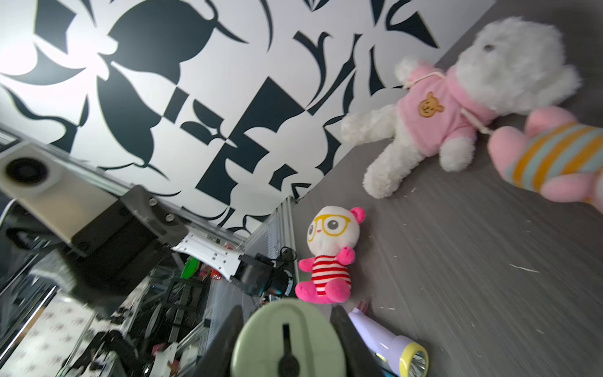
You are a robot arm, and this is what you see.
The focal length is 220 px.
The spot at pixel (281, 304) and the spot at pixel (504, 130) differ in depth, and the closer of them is the spot at pixel (281, 304).
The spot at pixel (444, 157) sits fourteen inches from the camera.
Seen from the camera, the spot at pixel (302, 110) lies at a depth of twenty-five inches.
